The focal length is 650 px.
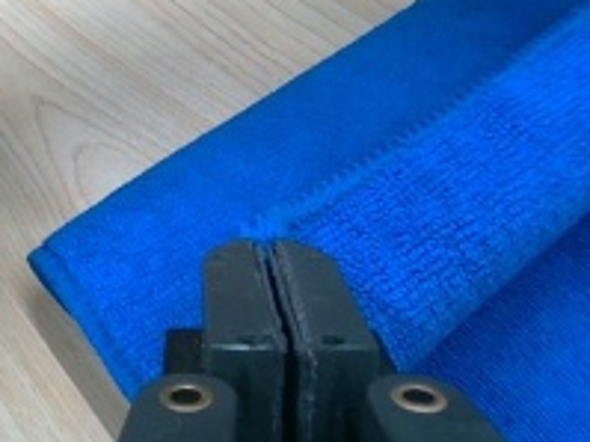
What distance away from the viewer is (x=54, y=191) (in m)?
0.191

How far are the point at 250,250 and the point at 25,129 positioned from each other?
0.450 feet

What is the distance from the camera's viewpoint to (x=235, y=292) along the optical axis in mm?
88

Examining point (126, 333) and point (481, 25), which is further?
point (481, 25)

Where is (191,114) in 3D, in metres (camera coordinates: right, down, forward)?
(-0.035, -0.035, 0.211)

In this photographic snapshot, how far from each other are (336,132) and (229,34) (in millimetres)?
64

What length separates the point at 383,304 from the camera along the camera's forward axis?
0.365ft

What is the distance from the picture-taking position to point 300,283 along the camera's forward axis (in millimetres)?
90

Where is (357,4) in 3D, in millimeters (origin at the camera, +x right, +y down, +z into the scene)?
(22, -80, 247)

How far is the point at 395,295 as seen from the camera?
11.3cm

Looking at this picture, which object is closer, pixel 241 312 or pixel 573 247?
pixel 241 312

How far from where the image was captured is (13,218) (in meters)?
0.184

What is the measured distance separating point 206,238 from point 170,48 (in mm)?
90

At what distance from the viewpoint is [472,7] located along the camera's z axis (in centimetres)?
24.2

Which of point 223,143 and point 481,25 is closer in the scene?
point 223,143

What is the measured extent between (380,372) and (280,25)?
185mm

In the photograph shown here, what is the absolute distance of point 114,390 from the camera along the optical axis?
154 mm
